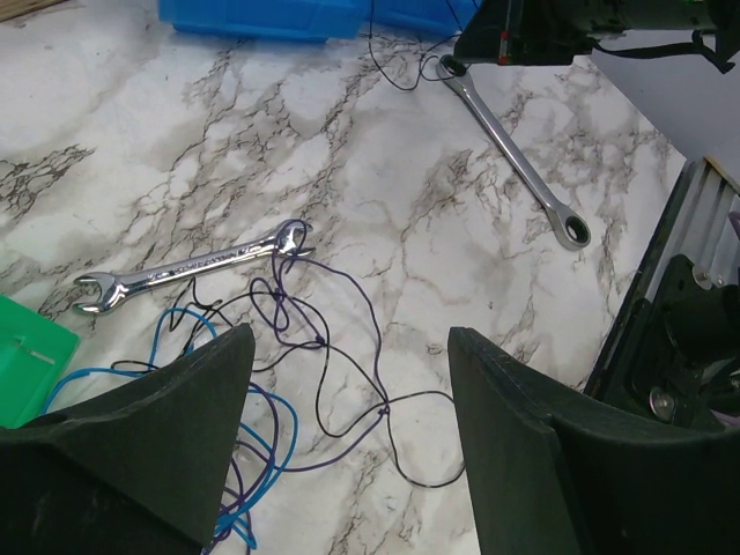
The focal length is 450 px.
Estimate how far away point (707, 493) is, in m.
0.042
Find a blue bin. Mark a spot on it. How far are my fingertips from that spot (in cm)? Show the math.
Where the fingertips would meet: at (353, 340), depth: about 14.9 cm
Blue bin: at (294, 20), depth: about 34.5 cm
Ahead = object depth - fingertip depth = 34.5 - 14.9 = 19.6 cm
Right of the fingertips: about -5.4 cm
Down from the fingertips: about -22.1 cm
Straight-line distance = sqrt(ahead^2 + right^2 + down^2) = sqrt(19.6^2 + (-5.4)^2 + (-22.1)^2) = 30.0 cm
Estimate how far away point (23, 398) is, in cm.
19.5
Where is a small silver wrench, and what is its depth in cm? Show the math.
Location: (571, 230)
Edge pixels: (442, 58), (583, 247)
Apparent span = sqrt((583 - 442)^2 + (247 - 58)^2) = 236 px
Real span: about 23.0 cm
Distance from the camera = focal length * real span / apparent span = 450 * 23.0 / 236 = 43.9 cm
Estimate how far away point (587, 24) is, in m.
0.269
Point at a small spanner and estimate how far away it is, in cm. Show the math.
Location: (117, 288)
Edge pixels: (99, 292), (303, 238)
Apparent span = sqrt((303 - 99)^2 + (292 - 238)^2) = 211 px
Real span: about 12.8 cm
Distance from the camera = focal length * real span / apparent span = 450 * 12.8 / 211 = 27.3 cm
